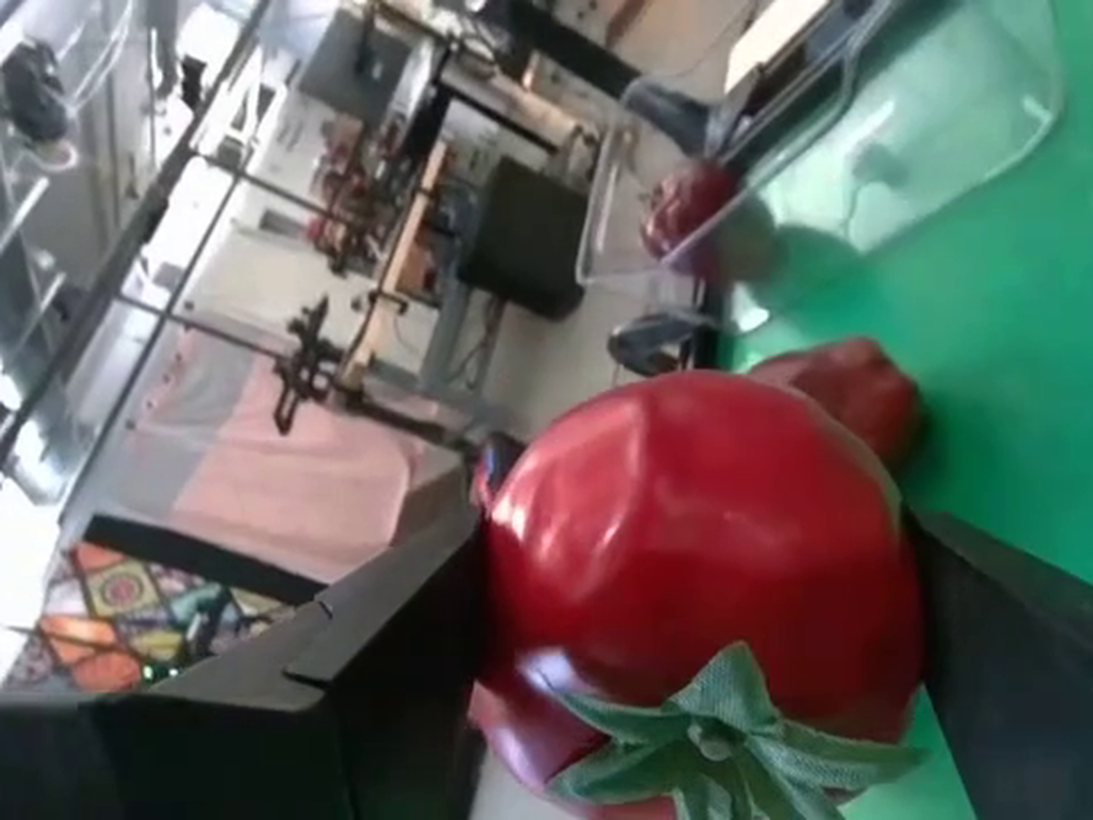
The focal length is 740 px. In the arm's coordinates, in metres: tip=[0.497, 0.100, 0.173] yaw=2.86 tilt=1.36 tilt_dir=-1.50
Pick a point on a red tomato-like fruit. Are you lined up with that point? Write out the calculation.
Red tomato-like fruit: at (697, 536)
Spot straight below the gripper: (697, 545)
Gap right in the image: about 0.017 m
Gap up in the image: about -0.014 m
Image right, in the arm's axes = (cos(yaw), sin(yaw)) = (cos(2.86), sin(2.86)) = (-0.961, 0.278)
Image up, in the arm's axes = (-sin(yaw), cos(yaw)) = (-0.278, -0.961)
Move = gap right * image right + gap up * image up = 0.017 * (-0.961, 0.278) + (-0.014) * (-0.278, -0.961) = (-0.012, 0.018) m
Target = tip + move = (0.497, 0.100) + (-0.012, 0.018) = (0.485, 0.118) m
Length of the move = sqrt((-0.012)^2 + 0.018^2) = 0.022 m
Lined up (within 0.02 m)? 0.022 >= 0.02, so no
